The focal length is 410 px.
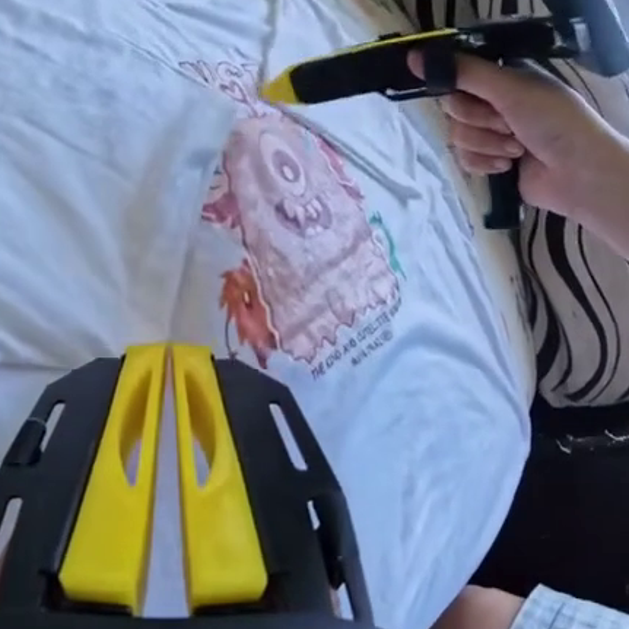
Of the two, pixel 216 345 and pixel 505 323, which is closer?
pixel 216 345

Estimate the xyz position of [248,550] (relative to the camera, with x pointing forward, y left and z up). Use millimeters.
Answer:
(64, 9, -41)

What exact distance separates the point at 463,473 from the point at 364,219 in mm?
288

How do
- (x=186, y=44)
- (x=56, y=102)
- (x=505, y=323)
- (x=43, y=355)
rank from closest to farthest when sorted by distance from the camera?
(x=43, y=355)
(x=56, y=102)
(x=186, y=44)
(x=505, y=323)

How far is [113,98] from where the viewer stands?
0.217m

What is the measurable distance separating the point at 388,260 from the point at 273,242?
14.6 cm

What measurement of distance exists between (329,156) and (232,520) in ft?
1.134

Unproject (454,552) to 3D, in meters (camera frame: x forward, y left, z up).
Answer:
(0.399, -0.168, -0.244)

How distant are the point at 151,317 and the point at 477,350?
0.422 meters

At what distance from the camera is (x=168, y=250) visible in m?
0.221

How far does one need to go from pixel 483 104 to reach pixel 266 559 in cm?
23.4

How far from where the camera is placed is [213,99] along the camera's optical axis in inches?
10.92

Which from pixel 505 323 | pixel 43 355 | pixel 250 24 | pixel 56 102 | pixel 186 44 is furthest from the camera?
pixel 505 323

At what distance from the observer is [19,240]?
16.2 cm

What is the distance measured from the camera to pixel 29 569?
47 mm

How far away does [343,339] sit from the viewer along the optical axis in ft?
1.033

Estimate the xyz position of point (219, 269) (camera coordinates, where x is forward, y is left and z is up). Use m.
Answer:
(0.244, 0.056, 0.028)

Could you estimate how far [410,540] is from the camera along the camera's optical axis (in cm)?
34.6

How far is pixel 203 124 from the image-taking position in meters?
0.263

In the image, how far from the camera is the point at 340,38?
1.480 ft

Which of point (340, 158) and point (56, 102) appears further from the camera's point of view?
point (340, 158)

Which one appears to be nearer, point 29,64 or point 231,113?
point 29,64

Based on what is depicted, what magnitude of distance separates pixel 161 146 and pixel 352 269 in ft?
0.585
